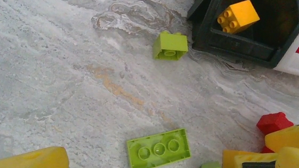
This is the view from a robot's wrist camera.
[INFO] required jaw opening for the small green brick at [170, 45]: 0.041m
